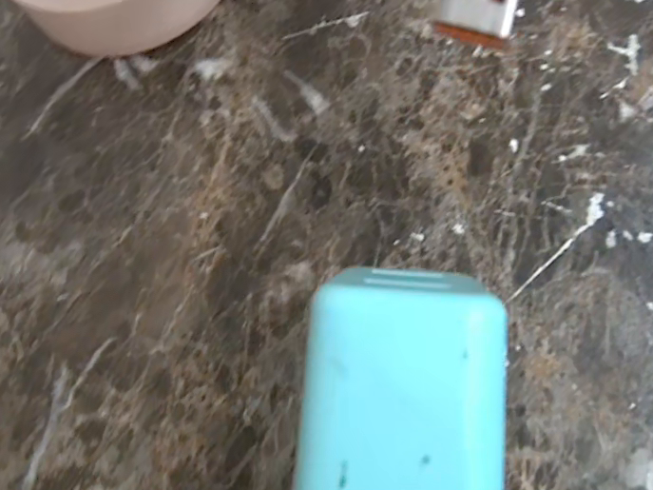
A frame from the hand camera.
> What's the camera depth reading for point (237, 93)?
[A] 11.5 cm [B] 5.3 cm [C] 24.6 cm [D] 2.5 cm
C
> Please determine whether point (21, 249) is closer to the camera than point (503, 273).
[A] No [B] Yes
A
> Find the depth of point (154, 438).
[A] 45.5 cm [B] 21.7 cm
B
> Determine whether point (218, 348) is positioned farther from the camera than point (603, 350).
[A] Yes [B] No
A
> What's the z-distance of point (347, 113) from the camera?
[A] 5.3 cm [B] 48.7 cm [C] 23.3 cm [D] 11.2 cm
C
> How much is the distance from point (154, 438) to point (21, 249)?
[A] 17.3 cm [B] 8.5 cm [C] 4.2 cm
B
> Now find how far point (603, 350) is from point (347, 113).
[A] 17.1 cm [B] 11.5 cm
B
